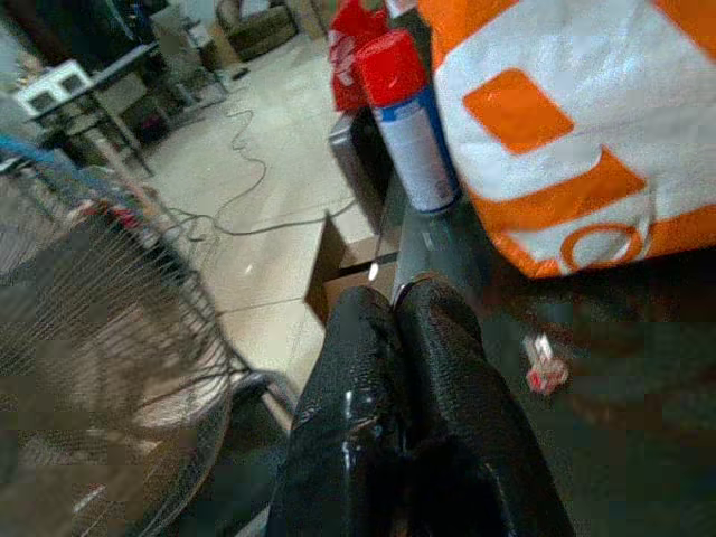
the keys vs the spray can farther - the spray can
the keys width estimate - 2.3 centimetres
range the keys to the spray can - 25.6 centimetres
